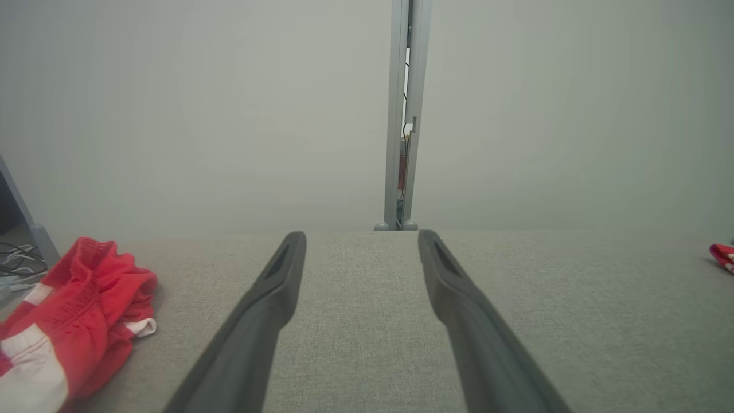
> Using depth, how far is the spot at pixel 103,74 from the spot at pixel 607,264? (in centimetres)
94.5 cm
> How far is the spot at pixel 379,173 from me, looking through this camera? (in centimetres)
66.0 cm
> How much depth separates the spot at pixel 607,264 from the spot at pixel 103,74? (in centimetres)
20.4 cm
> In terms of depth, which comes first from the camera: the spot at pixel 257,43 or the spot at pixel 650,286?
the spot at pixel 650,286
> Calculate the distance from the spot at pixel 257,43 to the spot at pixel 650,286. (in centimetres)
71.8 cm
